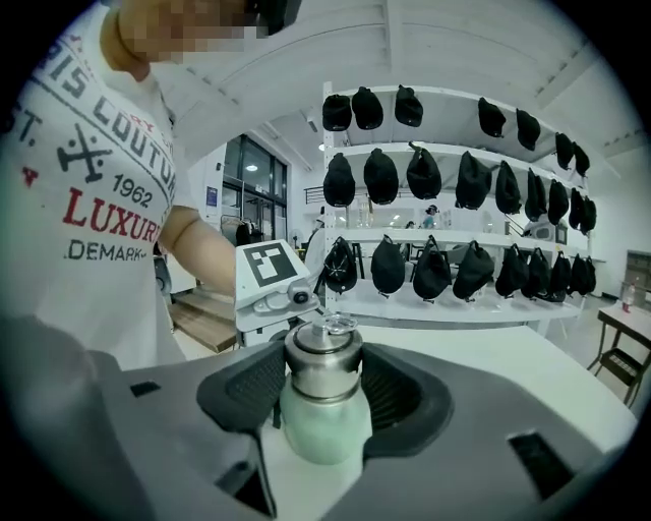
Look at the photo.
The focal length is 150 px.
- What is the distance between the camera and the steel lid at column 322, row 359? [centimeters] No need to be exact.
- about 9 centimeters
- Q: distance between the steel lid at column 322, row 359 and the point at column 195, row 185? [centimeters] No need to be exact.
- about 386 centimeters
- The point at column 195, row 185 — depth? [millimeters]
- about 2360 millimeters
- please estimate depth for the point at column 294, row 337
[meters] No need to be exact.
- about 0.11 meters
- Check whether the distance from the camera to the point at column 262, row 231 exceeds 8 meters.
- nope
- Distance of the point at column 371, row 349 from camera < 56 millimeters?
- nope
